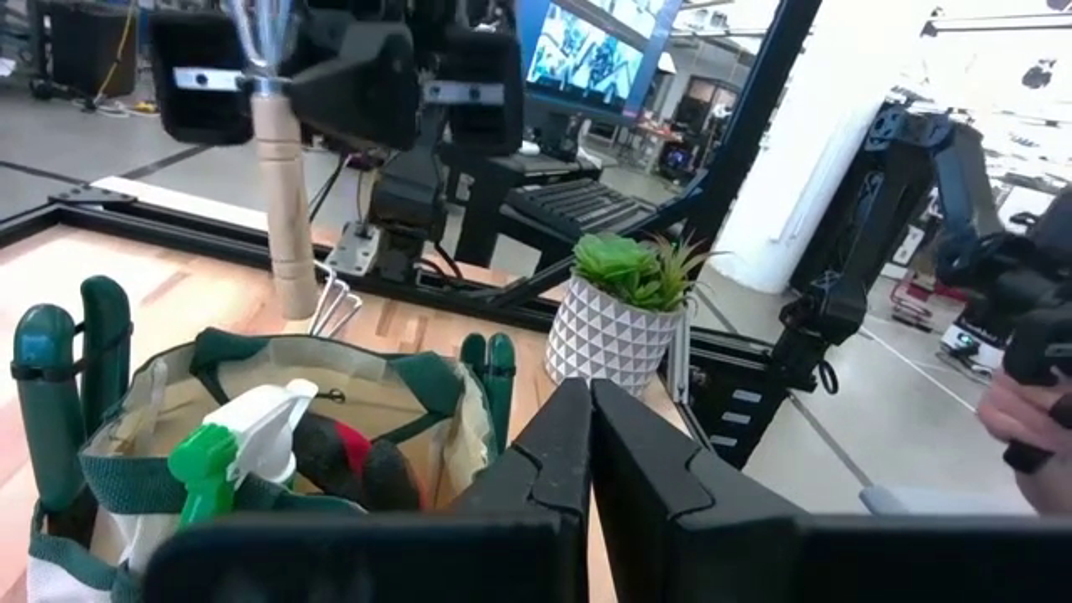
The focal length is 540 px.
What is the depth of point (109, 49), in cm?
343.8
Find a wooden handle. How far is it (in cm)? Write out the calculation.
Pixel: (277, 131)
Edges: (272, 95), (301, 318)
Size in pixels = sqrt((301 - 272)^2 + (318 - 95)^2) = 225 px
Physical size ≈ 8.9 cm
Distance = focal length * physical size / size in pixels = 540 * 8.9 / 225 = 21.4 cm
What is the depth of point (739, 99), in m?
0.634
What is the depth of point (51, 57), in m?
3.287
